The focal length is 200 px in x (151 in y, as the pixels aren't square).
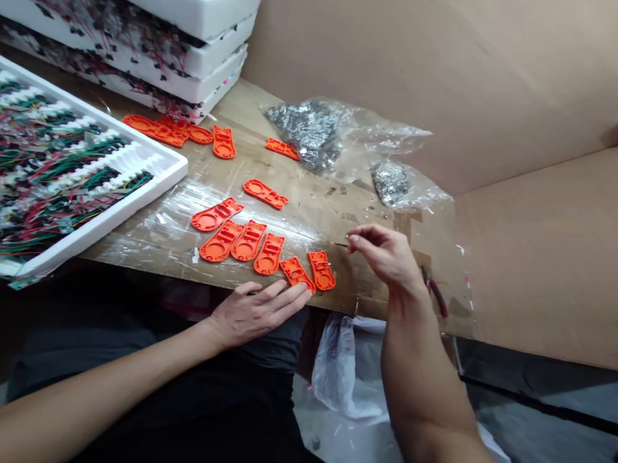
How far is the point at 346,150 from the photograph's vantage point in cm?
50.6

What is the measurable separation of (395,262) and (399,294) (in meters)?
0.073

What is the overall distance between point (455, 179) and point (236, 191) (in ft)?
2.509

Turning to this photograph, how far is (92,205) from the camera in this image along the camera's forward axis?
0.198 metres

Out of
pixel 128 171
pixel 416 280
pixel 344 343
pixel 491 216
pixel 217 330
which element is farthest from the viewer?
pixel 491 216

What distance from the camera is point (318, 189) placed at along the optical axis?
1.500 feet

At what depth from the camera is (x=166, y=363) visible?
223 mm

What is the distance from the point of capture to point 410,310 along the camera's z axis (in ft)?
1.062

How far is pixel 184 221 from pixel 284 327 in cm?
30.5

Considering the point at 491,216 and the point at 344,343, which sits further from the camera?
the point at 491,216

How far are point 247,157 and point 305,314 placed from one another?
435 millimetres

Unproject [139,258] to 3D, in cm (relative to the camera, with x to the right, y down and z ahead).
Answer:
(-22.2, 4.7, 23.7)

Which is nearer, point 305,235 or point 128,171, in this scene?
point 128,171

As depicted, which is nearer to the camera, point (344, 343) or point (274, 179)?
point (274, 179)

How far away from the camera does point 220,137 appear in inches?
14.04

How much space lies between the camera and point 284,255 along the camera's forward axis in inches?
13.86

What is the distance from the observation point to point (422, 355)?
0.313 metres

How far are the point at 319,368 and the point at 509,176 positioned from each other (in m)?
0.935

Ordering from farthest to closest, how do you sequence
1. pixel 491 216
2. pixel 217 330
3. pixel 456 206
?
pixel 456 206
pixel 491 216
pixel 217 330

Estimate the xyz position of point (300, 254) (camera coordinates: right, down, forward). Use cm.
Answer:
(-1.7, 5.6, 37.2)

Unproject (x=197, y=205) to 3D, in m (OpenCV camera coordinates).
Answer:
(-0.174, -0.055, 0.297)

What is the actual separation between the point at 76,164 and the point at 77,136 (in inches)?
2.02

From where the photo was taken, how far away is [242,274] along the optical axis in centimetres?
30.0
